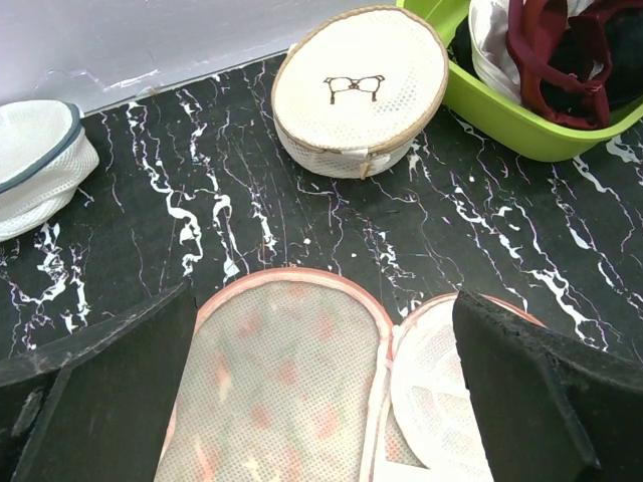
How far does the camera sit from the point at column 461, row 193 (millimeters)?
About 453 mm

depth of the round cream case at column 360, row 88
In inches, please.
About 15.4 in

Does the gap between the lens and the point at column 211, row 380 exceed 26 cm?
Yes

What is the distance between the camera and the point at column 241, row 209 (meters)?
About 0.454 m

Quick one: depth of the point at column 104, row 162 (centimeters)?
About 48.6 cm

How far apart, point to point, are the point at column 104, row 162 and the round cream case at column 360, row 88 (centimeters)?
About 29.6 cm

